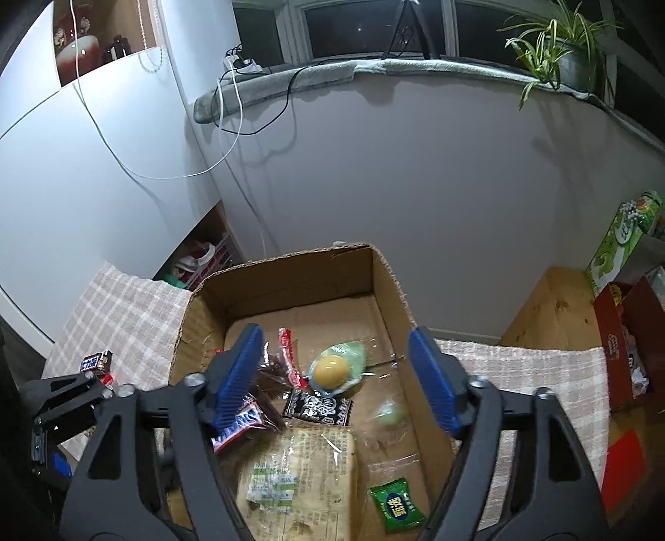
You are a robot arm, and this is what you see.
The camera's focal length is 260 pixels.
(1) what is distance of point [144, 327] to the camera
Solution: 25.6 cm
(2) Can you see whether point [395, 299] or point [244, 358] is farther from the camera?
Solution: point [395, 299]
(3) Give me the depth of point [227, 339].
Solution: 22.8 cm
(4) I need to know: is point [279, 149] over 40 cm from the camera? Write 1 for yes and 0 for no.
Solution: 1
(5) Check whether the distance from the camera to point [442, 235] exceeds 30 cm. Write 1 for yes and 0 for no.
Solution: 1
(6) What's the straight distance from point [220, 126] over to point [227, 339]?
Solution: 48.6 cm
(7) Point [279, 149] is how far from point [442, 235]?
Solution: 42.7 cm
